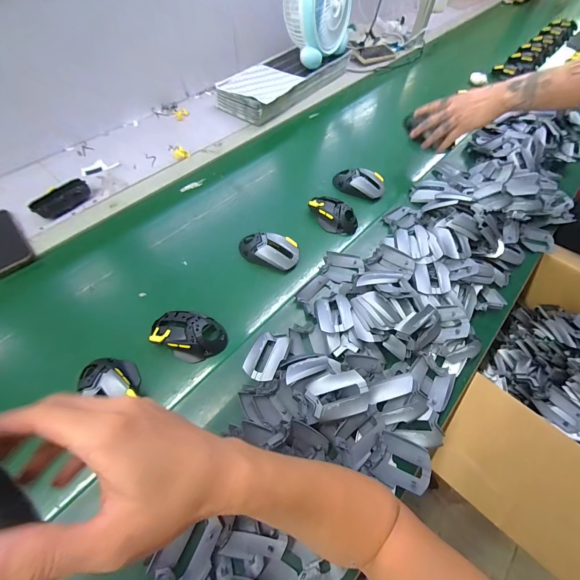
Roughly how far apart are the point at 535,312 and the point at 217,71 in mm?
1078

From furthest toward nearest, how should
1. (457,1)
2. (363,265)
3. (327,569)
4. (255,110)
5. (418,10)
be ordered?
(457,1)
(418,10)
(255,110)
(363,265)
(327,569)

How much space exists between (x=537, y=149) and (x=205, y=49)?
90.0cm

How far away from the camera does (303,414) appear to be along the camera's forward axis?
0.362 m

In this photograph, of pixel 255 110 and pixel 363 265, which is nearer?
pixel 363 265

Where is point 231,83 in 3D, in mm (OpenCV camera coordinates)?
(-157, -558, 754)

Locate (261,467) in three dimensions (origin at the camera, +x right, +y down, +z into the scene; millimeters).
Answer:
(-20, 128, 201)

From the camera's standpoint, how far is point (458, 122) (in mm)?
575

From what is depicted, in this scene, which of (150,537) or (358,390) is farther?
(358,390)

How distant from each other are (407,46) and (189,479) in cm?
140.6

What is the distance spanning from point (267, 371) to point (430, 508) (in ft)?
3.038

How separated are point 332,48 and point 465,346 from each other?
0.881m

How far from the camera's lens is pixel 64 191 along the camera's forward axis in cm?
58.0

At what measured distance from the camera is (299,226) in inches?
41.68

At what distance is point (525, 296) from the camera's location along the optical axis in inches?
27.46

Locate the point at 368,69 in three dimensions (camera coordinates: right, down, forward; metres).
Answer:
(0.268, -0.747, 0.947)

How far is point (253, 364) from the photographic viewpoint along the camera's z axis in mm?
418

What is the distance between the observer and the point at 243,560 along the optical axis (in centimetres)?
32.3

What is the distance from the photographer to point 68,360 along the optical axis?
0.767 meters

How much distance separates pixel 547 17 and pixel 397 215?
2.278m

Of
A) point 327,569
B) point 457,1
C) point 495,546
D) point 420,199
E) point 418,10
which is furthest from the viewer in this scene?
point 457,1

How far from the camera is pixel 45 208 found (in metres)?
0.561

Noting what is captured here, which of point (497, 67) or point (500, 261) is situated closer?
point (500, 261)
